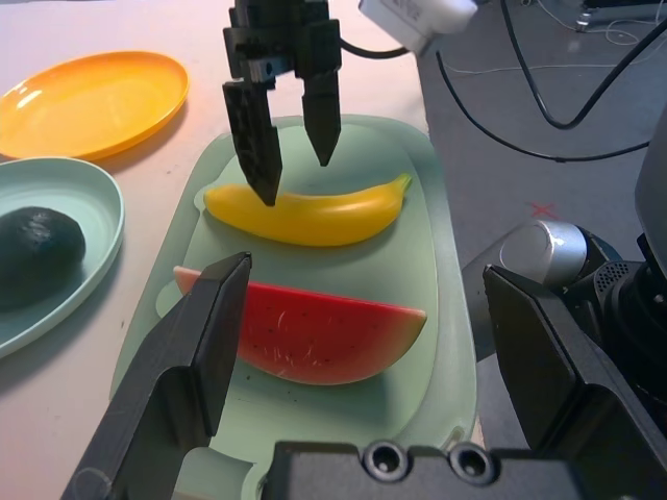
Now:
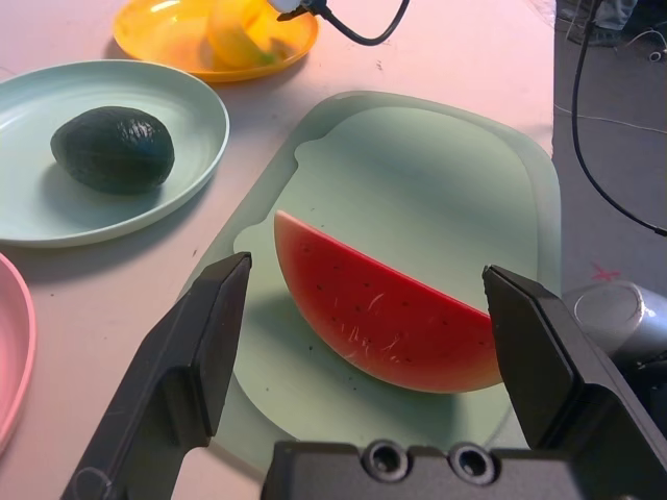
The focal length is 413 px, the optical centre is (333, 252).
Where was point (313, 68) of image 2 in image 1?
[195, 114]
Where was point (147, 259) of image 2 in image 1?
[77, 346]
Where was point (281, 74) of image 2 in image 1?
[165, 130]
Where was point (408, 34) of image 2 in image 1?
hidden
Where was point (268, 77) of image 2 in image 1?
[153, 136]
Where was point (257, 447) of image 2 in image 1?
[222, 483]
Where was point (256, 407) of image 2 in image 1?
[212, 448]
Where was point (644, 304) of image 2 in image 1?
[552, 236]
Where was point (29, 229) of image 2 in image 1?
out of view
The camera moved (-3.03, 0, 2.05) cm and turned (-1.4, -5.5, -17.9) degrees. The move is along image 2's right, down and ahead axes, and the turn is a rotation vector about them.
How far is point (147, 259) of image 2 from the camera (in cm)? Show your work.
Same point in image 1: (77, 346)
Lens distortion: small
With the camera's turn undone = (77, 346) rotated by (1.4, 5.5, 17.9) degrees = (115, 258)
Parallax in x = 115 − 147 = -32 px
Pixels from centre = 115 − 333 = -218 px
Depth = (focal length × move right − pixels from centre × move ahead) / parallax = (413 × (-3.03) − (-218) × 2.05) / (-32) = (-1251.39 − (-446.9)) / (-32) = -804.49 / (-32) = 25.1 cm
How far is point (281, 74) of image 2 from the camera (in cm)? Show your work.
Same point in image 1: (165, 130)
Lens distortion: small
With the camera's turn undone = (165, 130) rotated by (1.4, 5.5, 17.9) degrees = (253, 84)
Parallax in x = 253 − 281 = -28 px
Pixels from centre = 253 − 333 = -80 px
Depth = (focal length × move right − pixels from centre × move ahead) / parallax = (413 × (-3.03) − (-80) × 2.05) / (-28) = (-1251.39 − (-164)) / (-28) = -1087.39 / (-28) = 38.8 cm
